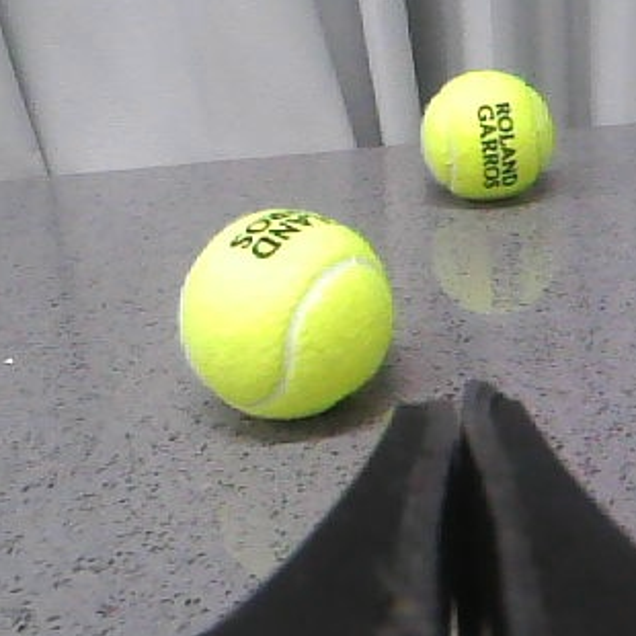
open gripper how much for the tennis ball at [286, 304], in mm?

67

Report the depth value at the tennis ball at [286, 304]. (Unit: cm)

30.2

